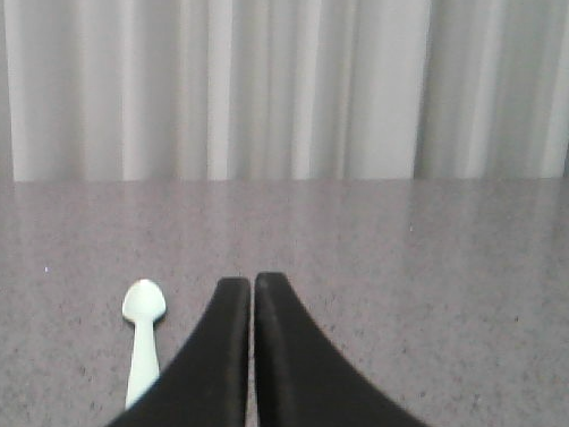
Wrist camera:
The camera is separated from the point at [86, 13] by 714 millimeters.
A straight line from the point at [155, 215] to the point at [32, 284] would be 191 millimeters long.
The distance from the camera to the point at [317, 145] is 811 millimeters.
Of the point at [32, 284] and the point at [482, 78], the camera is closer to the point at [32, 284].
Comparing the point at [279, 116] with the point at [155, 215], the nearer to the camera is the point at [155, 215].
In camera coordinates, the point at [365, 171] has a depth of 850 millimeters.
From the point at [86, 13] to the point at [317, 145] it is 365 millimeters.
